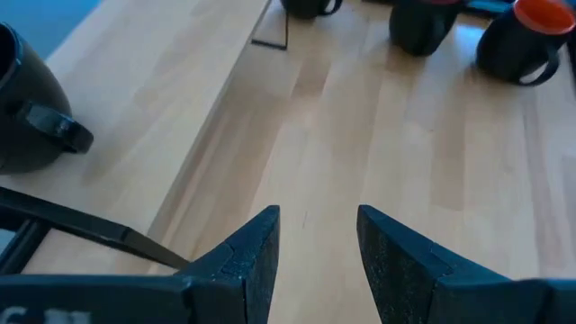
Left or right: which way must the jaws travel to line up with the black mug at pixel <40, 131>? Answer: left
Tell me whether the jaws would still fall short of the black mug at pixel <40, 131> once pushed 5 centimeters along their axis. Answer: yes
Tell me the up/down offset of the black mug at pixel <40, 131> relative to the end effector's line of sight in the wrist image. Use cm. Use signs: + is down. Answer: -0.7
